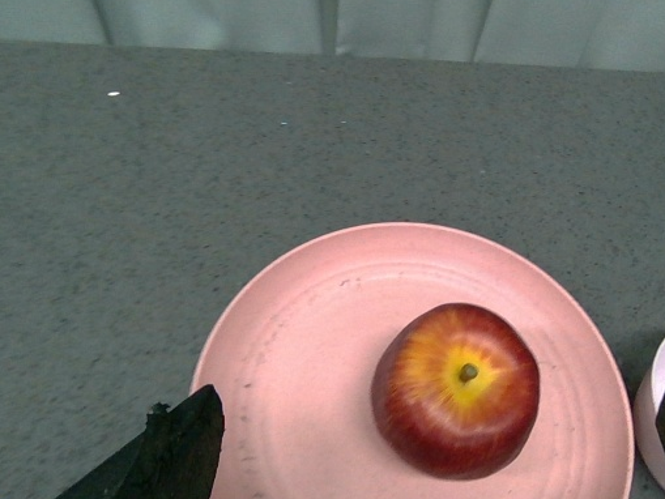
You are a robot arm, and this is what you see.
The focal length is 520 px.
I'm about to grab the apple. How wide is it (cm)? Number only.
Answer:
7.3
what depth is the apple at
Give it in cm. Number only.
Answer:
22.2
